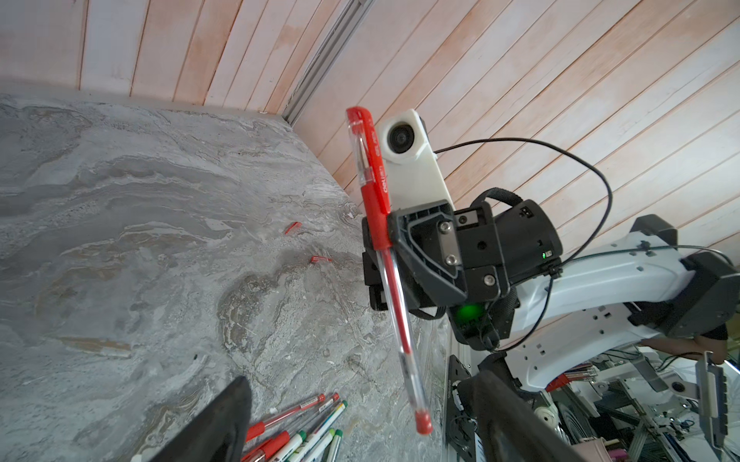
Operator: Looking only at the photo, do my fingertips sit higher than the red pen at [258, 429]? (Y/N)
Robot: Y
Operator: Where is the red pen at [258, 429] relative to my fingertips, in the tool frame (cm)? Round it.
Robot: 10 to the left, then 19 down, then 9 forward
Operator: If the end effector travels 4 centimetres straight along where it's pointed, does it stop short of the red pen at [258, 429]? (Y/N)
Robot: Y
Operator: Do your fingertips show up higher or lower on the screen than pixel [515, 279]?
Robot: lower
